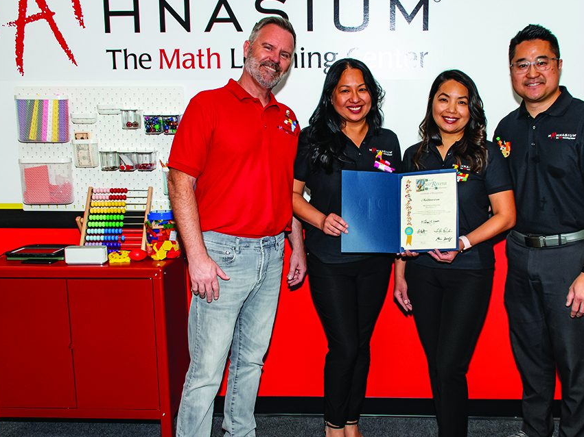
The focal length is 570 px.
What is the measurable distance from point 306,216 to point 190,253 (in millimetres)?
534

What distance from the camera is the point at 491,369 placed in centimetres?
316

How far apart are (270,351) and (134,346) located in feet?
2.60

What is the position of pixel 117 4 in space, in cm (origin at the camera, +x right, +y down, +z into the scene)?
(-90, -112, 308)

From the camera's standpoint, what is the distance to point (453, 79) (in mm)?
2397

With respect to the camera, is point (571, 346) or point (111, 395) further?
point (111, 395)

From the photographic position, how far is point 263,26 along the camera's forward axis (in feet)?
8.22

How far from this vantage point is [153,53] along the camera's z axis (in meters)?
3.10

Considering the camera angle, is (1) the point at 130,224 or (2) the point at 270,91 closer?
(2) the point at 270,91

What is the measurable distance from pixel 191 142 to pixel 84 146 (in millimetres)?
1054

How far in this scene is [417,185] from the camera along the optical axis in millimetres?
2420

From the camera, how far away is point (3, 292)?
290 centimetres

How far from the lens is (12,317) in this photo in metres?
2.92

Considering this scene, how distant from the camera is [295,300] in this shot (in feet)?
10.6

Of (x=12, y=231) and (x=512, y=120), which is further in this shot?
(x=12, y=231)

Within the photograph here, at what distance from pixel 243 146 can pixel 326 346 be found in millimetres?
1367

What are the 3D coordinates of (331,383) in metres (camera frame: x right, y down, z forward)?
(0.19, 0.77, 2.66)

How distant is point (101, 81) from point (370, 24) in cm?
146

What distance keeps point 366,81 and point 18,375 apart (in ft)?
7.28

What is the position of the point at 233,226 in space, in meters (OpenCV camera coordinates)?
(-0.25, 0.03, 2.49)

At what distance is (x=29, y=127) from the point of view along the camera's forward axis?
3.19 m
